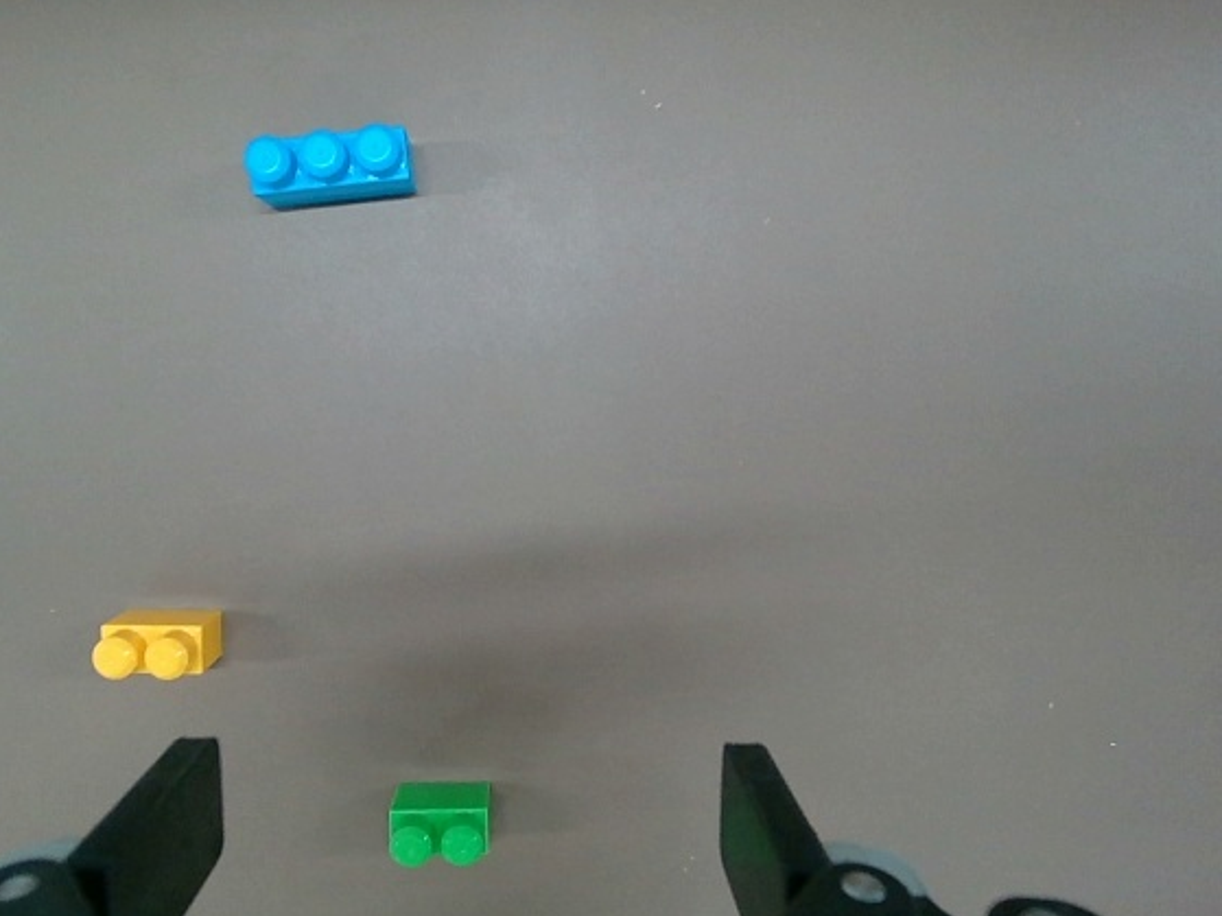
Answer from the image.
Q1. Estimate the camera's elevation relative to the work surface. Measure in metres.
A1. The camera is at 0.553 m.

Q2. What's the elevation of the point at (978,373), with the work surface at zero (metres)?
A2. Its height is 0.000 m.

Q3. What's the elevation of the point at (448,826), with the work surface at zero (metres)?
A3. It's 0.044 m up.

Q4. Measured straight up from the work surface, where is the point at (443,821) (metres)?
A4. It's 0.041 m up.

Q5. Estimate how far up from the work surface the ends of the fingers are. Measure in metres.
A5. The drop is 0.394 m.

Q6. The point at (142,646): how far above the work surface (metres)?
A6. Its height is 0.040 m.

